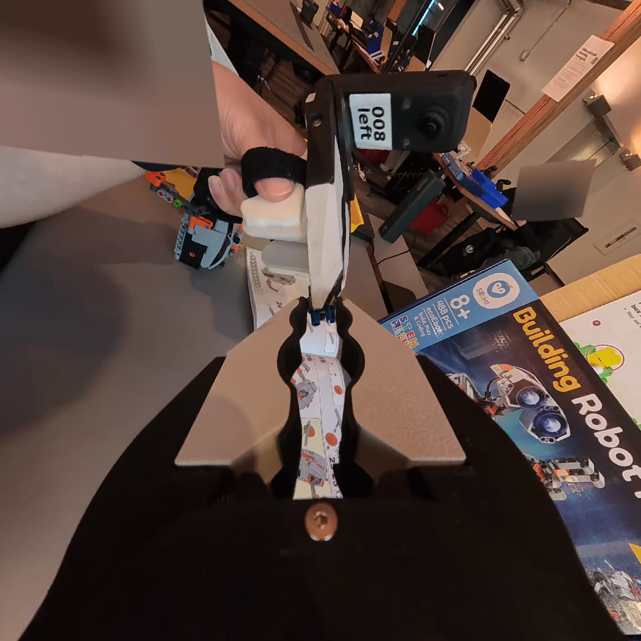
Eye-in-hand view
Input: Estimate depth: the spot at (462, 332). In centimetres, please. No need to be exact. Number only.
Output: 32
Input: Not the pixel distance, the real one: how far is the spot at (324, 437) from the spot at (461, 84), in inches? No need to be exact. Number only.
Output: 13
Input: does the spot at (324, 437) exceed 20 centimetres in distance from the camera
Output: Yes.
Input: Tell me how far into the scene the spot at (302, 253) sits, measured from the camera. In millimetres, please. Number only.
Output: 190
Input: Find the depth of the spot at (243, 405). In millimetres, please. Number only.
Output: 78
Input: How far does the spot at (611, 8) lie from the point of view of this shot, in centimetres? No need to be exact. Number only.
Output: 408
